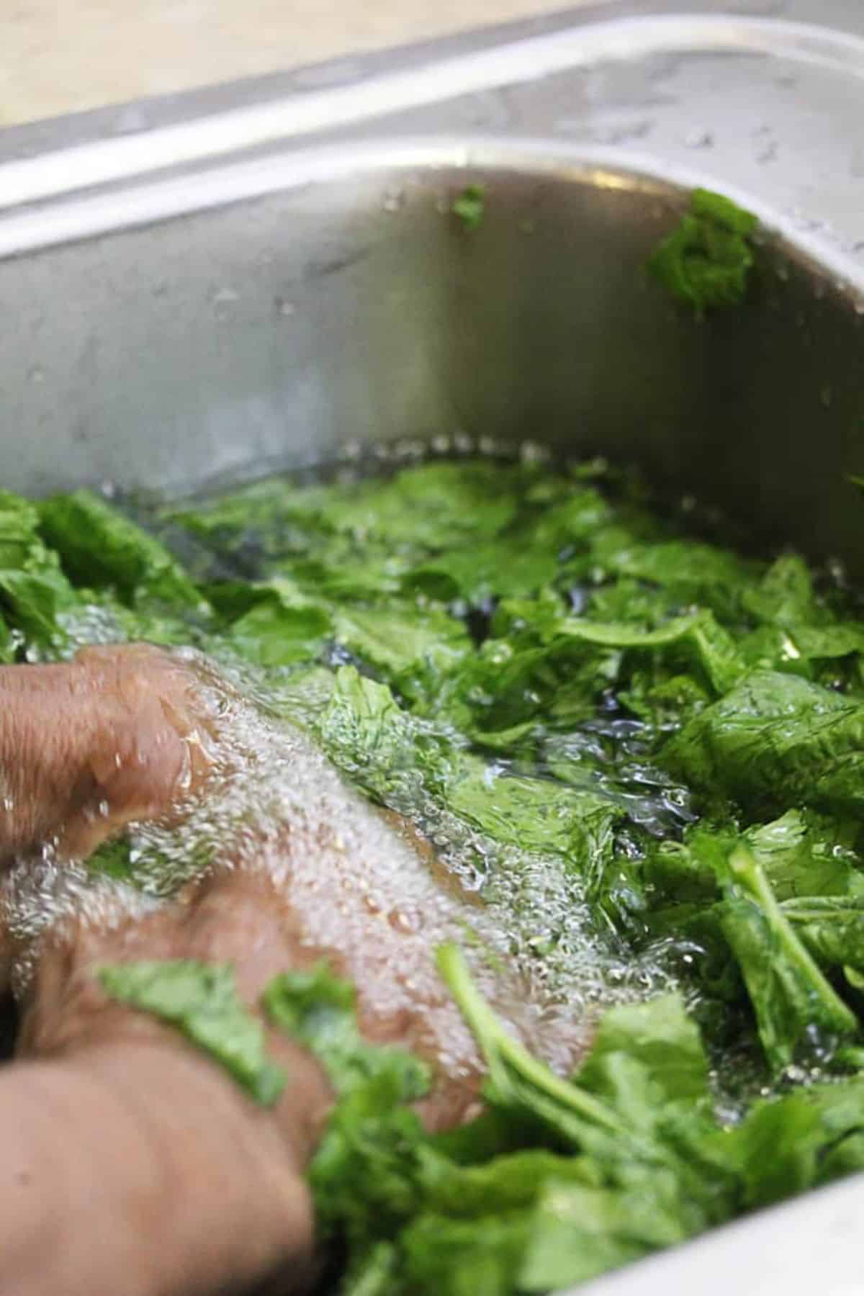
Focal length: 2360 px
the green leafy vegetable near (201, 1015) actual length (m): 0.048
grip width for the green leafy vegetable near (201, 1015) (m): 0.019
